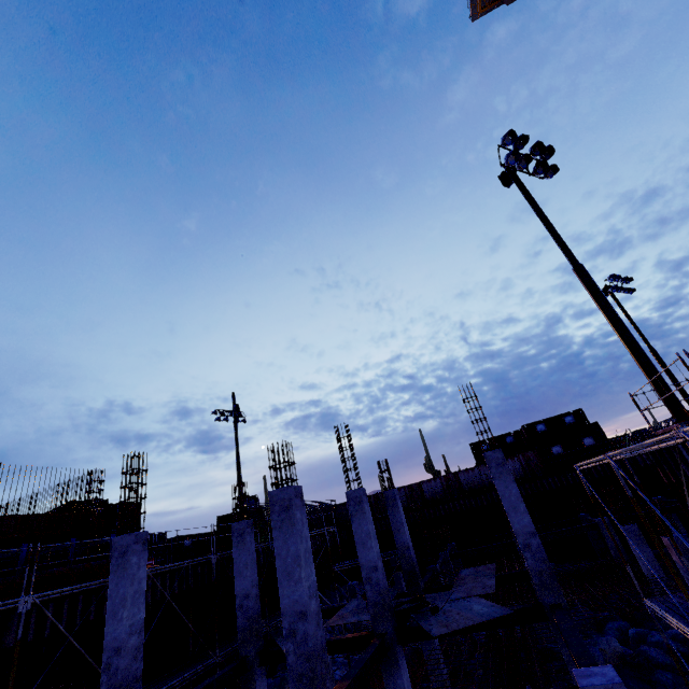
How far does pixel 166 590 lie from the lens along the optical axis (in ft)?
52.0

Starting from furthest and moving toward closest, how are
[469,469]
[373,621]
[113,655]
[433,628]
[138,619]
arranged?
1. [469,469]
2. [373,621]
3. [433,628]
4. [138,619]
5. [113,655]

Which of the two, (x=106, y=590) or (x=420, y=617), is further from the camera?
(x=106, y=590)

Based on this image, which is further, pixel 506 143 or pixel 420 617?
pixel 506 143

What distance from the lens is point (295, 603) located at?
7.12 metres

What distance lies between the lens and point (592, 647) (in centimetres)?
1272

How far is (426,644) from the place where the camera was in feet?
46.0

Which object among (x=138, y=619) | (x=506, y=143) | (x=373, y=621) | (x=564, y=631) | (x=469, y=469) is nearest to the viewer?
(x=564, y=631)

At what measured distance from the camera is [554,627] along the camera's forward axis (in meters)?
9.19

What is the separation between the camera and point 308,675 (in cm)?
657

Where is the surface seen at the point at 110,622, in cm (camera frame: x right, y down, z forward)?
(-579, 689, 852)

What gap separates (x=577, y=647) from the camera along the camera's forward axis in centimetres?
673

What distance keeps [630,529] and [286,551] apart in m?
18.2

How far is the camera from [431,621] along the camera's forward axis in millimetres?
10367

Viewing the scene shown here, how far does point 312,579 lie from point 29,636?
35.9ft

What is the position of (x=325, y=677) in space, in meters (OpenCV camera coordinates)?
(-0.37, 6.54, 6.77)

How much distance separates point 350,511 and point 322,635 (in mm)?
5081

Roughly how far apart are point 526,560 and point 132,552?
10940 millimetres

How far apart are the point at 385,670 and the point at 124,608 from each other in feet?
24.7

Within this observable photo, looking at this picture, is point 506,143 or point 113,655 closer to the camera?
point 113,655

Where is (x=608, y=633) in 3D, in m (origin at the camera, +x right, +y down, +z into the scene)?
(12.55, 13.73, 16.36)

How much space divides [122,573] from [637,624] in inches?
1033

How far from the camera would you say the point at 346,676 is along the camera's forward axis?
8070 mm
